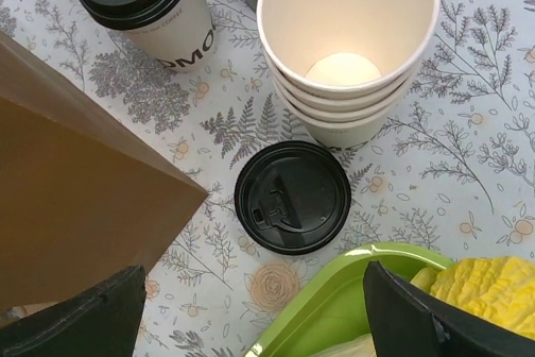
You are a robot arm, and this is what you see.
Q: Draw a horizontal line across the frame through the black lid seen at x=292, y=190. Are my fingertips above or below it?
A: below
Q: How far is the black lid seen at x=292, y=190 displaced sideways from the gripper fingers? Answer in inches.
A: 1.1 to the right
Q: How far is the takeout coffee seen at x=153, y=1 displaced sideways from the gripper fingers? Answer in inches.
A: 2.8 to the left
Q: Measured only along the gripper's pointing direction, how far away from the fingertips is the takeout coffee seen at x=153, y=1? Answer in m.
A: 0.215
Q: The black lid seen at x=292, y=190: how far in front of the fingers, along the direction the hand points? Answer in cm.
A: 16.0
